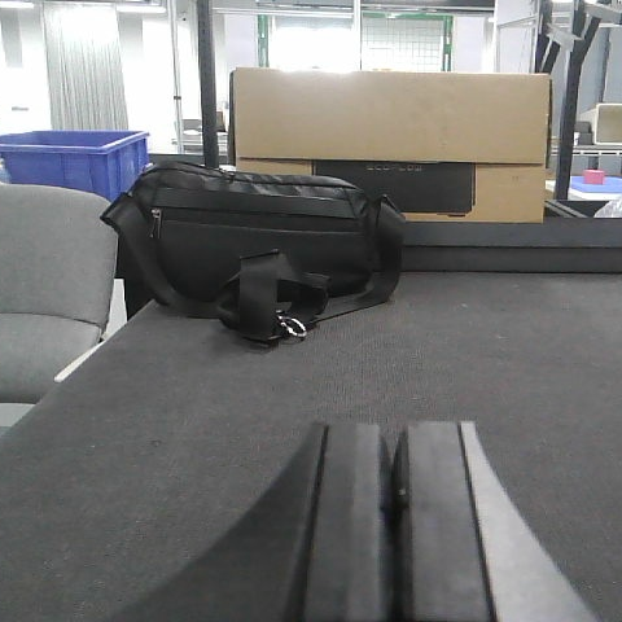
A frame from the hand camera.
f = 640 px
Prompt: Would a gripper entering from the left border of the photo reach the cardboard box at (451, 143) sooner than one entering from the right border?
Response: No

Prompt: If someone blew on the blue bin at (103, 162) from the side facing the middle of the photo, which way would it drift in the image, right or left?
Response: Left

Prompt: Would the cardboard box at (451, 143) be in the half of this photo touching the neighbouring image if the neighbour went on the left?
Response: No

